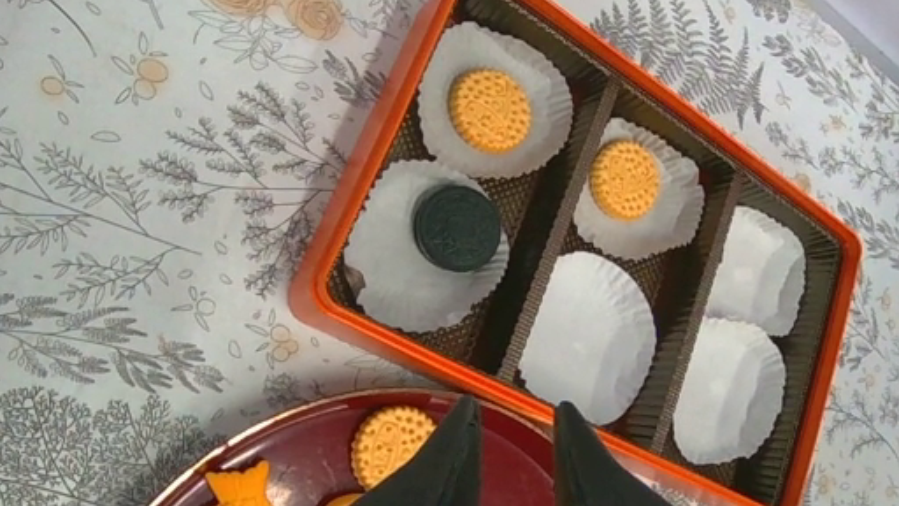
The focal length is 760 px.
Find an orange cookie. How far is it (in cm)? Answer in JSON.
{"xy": [394, 431], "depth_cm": 38.2}
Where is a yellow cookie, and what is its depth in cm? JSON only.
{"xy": [487, 97], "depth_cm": 42.1}
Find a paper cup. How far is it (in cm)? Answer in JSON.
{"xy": [590, 339], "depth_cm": 45.0}
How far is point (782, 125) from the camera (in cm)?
56.5
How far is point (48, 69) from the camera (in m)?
0.331
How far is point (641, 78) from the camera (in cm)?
42.9
